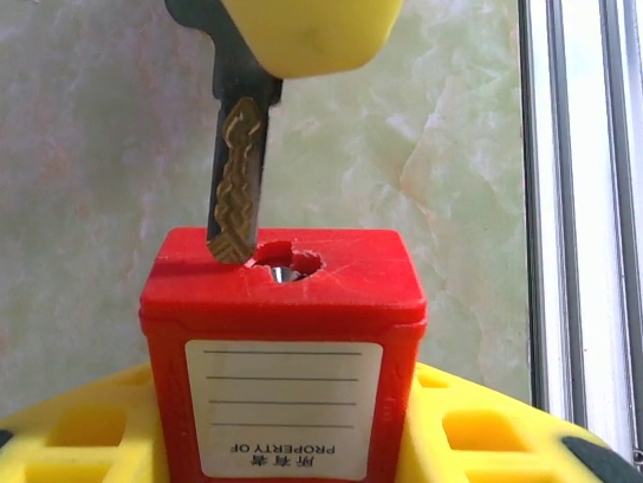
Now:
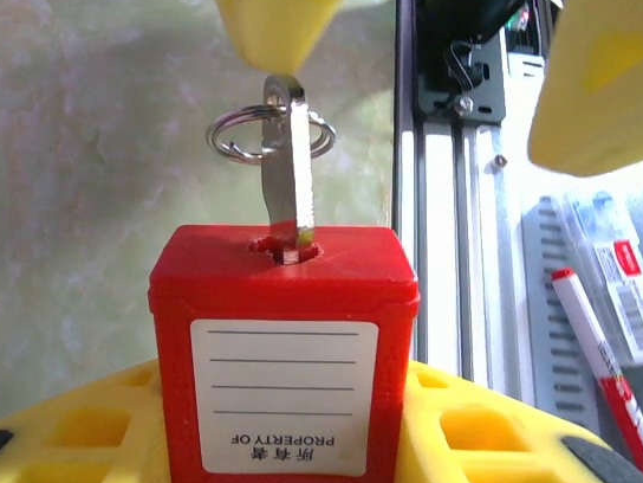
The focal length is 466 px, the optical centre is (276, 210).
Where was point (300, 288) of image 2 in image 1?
moved
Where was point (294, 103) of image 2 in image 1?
moved
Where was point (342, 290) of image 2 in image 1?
moved
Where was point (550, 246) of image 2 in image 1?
out of view
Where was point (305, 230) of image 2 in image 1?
moved
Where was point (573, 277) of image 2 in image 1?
out of view
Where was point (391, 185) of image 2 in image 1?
[517, 18]
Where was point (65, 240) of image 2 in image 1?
[196, 131]
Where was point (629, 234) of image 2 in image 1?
out of view
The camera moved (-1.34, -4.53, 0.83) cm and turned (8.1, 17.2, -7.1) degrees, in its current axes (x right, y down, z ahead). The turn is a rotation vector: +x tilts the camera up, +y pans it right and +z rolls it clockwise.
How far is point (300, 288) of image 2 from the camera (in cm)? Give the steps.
In image 1: it moved, so can't triangulate
Depth ~ 6.3 cm
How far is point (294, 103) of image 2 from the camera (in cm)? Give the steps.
In image 1: it moved, so can't triangulate
Depth ~ 6.9 cm
